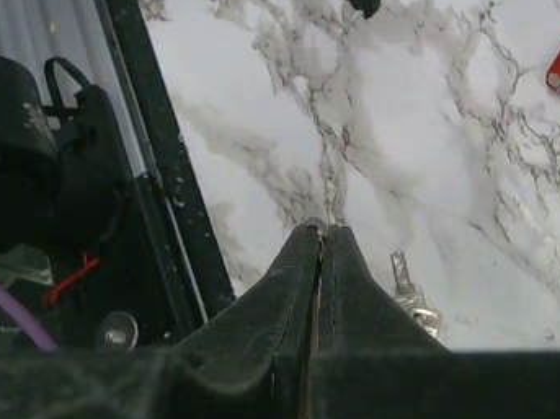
Between point (x=59, y=31) and point (x=533, y=256), the nearer to the camera turns out to be point (x=533, y=256).
From point (x=408, y=149) to point (x=533, y=256) it is 95 mm.
The distance from the camera to point (x=454, y=321) is 334 mm.
A string stretched from point (x=446, y=124) to point (x=59, y=31) would measure 334 mm.
